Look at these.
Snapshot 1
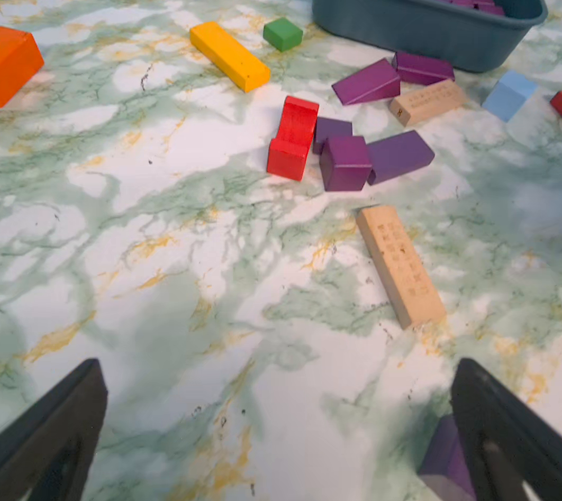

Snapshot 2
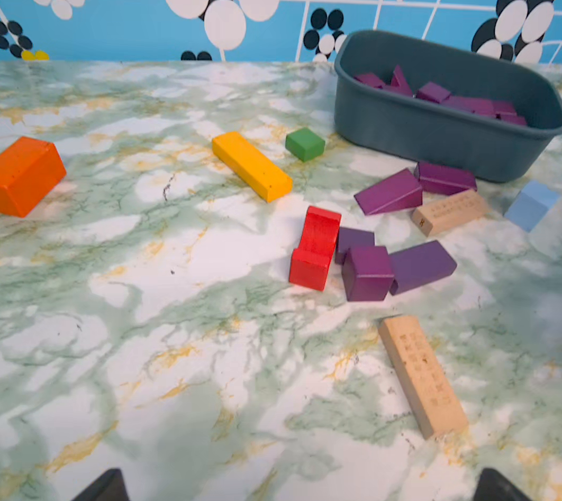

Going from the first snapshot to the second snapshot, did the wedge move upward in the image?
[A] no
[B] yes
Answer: A
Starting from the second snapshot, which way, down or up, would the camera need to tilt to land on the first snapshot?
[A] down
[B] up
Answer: A
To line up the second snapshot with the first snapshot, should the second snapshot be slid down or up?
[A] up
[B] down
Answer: A
